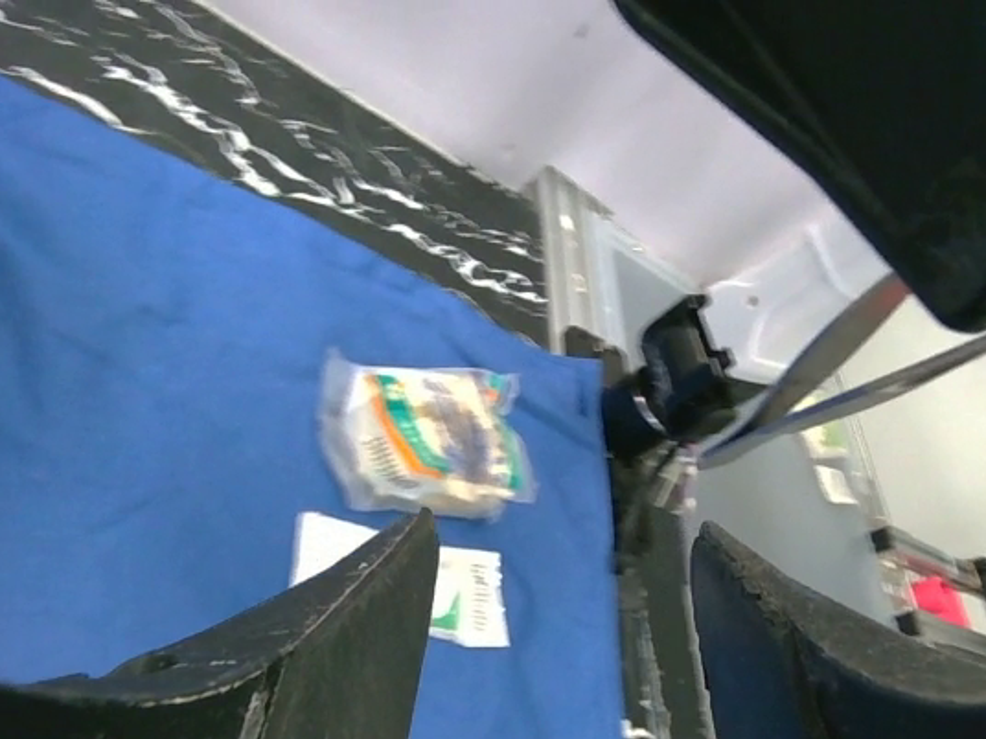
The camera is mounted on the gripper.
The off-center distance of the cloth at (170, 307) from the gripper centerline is 20.4 centimetres to the left.
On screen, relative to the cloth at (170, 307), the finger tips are lower.
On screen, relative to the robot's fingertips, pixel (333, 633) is lower.
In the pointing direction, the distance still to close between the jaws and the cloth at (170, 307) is 20.8 centimetres.
